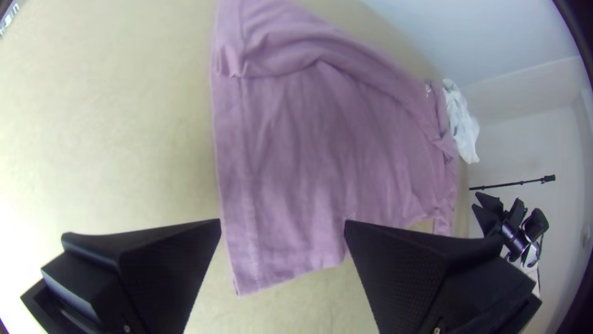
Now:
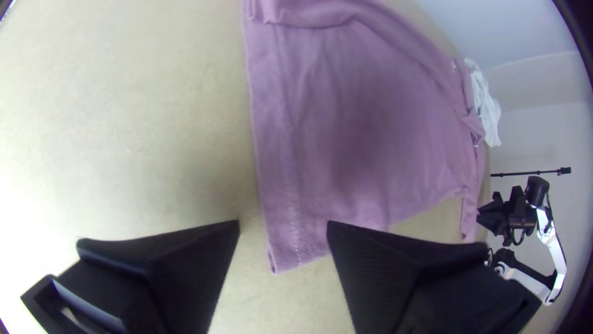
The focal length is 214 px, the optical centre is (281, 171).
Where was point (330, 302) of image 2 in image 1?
[292, 321]
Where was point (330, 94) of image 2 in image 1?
[288, 142]
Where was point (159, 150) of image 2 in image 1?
[143, 197]
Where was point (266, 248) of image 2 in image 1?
[231, 276]
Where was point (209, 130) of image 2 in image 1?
[182, 181]
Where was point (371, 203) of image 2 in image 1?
[327, 236]
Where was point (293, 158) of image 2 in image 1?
[252, 202]
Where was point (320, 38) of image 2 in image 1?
[283, 85]
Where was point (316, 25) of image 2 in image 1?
[281, 73]
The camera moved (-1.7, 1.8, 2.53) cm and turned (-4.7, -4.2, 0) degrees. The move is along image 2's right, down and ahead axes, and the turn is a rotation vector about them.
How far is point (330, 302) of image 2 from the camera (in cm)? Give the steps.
In image 1: (292, 321)
Lens distortion: too large to triangulate
Estimated depth ≈ 14.3 cm
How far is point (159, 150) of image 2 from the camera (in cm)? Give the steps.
In image 1: (143, 197)
Lens distortion: too large to triangulate
Estimated depth ≈ 9.9 cm
